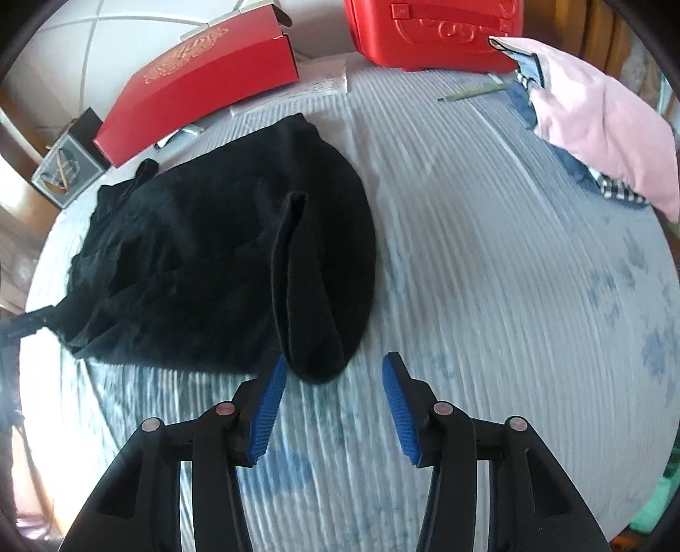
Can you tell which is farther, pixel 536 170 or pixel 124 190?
pixel 124 190

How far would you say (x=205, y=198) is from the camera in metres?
0.238

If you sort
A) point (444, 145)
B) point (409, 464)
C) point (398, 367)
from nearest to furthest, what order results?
point (398, 367) → point (409, 464) → point (444, 145)

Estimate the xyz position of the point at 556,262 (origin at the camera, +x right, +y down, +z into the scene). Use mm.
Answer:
(191, -21, 169)

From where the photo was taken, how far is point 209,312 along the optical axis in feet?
0.605

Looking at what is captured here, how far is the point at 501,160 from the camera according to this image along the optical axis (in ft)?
0.710

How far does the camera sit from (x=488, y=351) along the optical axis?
0.519 ft

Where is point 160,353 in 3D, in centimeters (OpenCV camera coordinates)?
(-15.2, 5.8, 17.9)

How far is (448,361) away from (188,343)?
194 mm

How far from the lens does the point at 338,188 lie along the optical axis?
22.2cm

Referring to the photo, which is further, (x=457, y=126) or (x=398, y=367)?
(x=457, y=126)

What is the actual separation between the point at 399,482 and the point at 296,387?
0.330ft

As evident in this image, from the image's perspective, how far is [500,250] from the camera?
0.183m

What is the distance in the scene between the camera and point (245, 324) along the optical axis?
0.593ft

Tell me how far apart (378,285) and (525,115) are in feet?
1.078

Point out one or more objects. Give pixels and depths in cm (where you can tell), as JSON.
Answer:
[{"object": "red plastic case", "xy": [433, 30]}, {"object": "pink garment", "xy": [603, 127]}, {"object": "sheet", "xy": [488, 254], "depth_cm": 18.3}]

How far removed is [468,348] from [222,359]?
17.9 cm

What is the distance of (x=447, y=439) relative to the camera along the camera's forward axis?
6.1 centimetres
